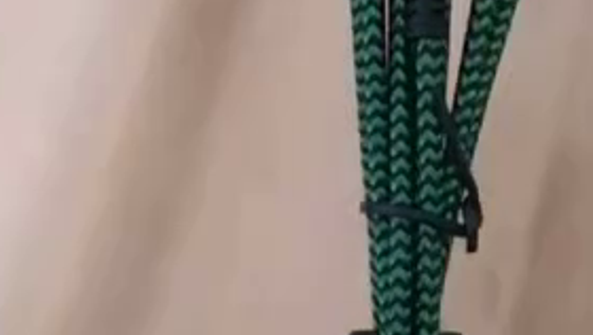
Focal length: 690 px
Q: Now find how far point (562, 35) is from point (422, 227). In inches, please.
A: 5.6 in
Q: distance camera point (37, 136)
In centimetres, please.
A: 25.7 cm
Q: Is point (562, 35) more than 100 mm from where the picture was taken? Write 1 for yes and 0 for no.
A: 1
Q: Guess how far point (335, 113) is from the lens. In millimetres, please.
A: 224 mm
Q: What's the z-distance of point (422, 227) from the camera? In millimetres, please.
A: 94 mm
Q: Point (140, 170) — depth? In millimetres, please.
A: 239 mm
